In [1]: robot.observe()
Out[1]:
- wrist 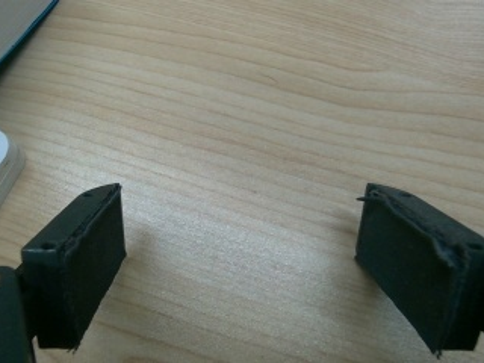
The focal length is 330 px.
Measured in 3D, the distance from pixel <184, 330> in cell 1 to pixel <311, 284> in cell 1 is 1.6 inches.
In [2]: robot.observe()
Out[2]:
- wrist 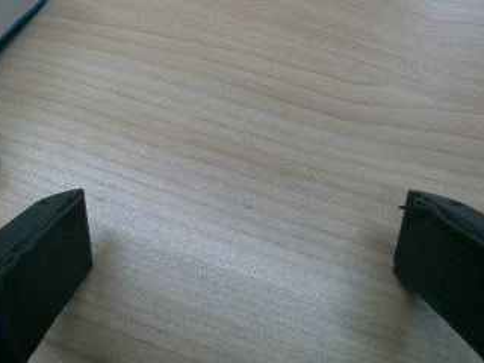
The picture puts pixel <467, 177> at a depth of 4.6 inches.
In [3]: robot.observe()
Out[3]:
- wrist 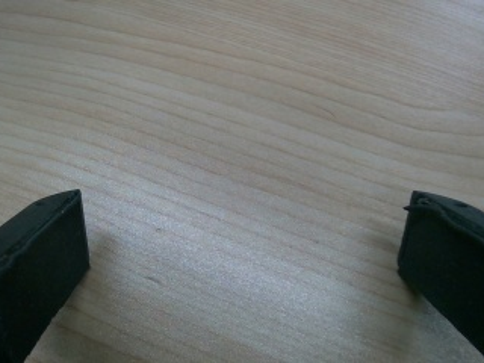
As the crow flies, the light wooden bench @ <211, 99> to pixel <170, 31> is 1.6 inches.
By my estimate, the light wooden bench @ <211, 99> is 4.9 inches from the camera.
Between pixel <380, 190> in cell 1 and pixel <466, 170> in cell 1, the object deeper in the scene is pixel <466, 170> in cell 1.
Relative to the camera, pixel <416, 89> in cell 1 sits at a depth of 5.3 inches.
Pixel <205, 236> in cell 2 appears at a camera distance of 3.9 inches.
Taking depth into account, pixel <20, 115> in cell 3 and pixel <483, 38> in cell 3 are 7.5 inches apart.
